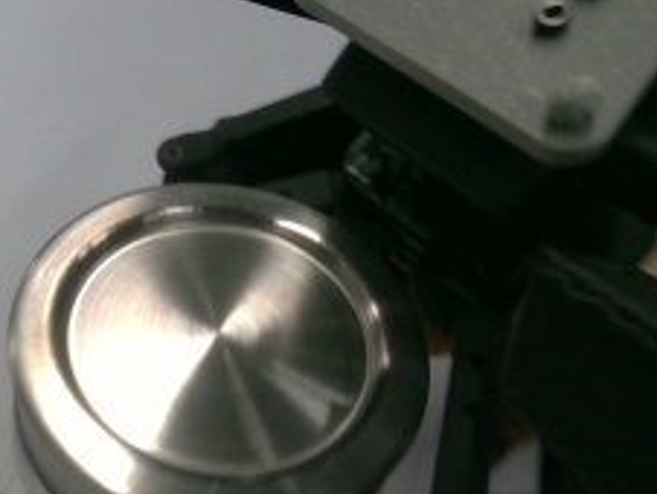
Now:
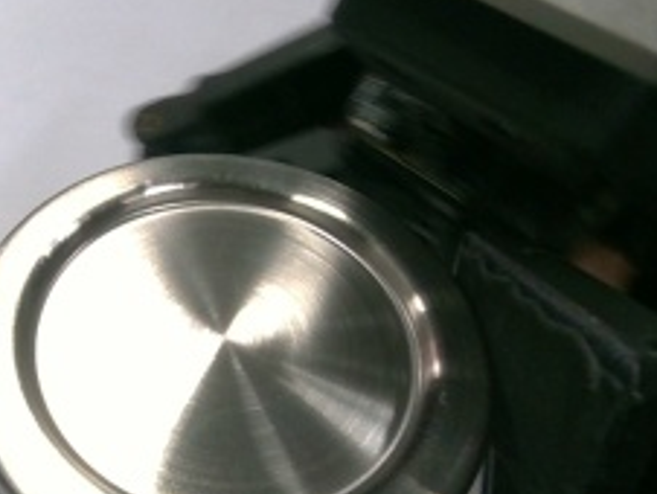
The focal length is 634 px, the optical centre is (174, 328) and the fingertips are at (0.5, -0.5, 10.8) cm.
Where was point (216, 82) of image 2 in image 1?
[230, 125]
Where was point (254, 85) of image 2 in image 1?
[263, 129]
